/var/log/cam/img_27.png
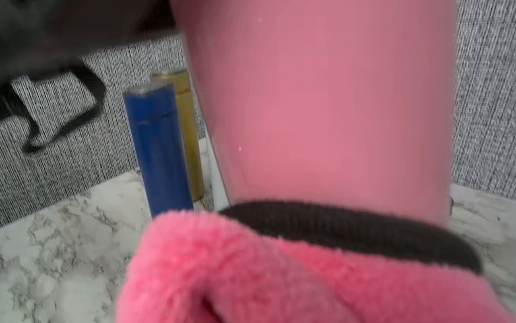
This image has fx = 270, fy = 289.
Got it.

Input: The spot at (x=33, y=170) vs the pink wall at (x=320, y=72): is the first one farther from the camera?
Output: Yes
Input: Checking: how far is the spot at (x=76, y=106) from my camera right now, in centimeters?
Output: 52.4 cm
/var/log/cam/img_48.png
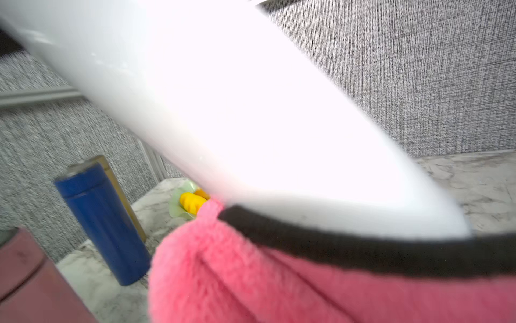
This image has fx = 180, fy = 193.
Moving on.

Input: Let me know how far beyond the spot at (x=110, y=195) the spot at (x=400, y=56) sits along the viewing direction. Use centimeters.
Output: 12.6 cm
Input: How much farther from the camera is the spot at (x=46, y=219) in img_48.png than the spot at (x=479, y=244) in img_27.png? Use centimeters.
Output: 7.7 cm
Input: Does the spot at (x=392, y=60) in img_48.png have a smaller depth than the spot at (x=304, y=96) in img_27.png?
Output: No
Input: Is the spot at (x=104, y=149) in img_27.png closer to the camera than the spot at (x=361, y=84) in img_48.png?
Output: No
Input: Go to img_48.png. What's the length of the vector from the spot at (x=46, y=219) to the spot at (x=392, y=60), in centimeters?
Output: 97.7 cm
